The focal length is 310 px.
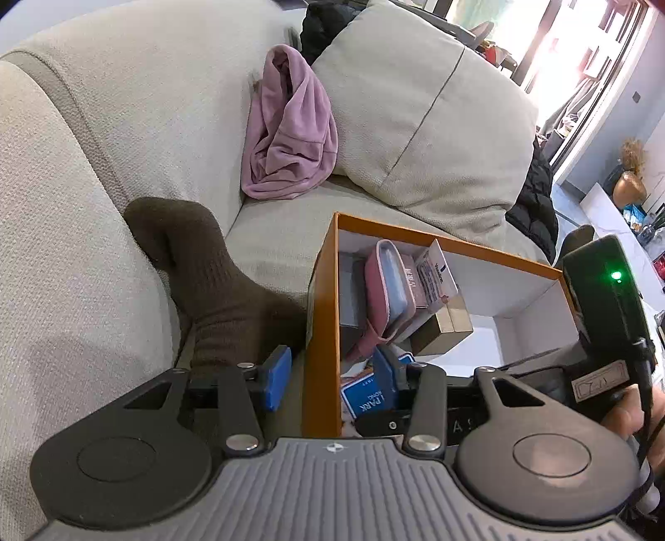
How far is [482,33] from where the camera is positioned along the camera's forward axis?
1011 mm

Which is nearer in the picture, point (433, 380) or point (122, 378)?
point (433, 380)

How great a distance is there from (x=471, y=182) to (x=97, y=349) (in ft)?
1.657

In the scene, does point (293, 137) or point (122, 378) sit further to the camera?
point (293, 137)

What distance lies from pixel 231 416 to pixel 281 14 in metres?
0.712

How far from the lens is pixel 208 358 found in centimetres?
23.1

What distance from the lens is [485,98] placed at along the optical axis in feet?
1.457

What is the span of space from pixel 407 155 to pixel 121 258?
38.8 centimetres

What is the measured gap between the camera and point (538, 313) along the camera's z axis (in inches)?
13.48

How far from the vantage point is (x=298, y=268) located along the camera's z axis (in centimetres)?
35.7

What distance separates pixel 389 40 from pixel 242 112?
296mm

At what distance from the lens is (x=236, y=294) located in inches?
10.21

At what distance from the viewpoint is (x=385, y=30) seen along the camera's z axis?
42.2 centimetres

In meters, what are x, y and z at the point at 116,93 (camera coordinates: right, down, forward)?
(-0.177, -0.150, 0.171)

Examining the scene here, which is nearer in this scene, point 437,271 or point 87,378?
point 87,378

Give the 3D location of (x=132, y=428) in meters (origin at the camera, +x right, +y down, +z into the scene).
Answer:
(-0.049, 0.036, 0.057)

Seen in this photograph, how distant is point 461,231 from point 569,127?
3.093 metres

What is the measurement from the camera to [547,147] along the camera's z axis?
7.786 feet

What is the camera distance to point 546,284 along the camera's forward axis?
0.321m

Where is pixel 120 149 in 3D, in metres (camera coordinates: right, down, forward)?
(-0.170, -0.102, 0.187)

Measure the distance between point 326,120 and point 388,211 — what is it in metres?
0.160

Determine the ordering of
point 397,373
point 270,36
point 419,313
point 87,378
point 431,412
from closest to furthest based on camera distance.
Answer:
point 431,412
point 397,373
point 87,378
point 419,313
point 270,36

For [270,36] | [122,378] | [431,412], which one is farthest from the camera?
[270,36]
